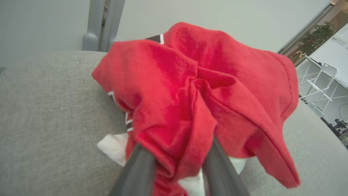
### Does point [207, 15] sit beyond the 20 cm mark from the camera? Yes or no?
yes

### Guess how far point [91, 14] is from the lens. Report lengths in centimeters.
Somewhere near 35.1 cm.

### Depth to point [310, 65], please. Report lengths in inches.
Approximately 91.5 in.

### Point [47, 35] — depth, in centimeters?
It's 34.5 cm away.

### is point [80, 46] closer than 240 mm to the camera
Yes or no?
no

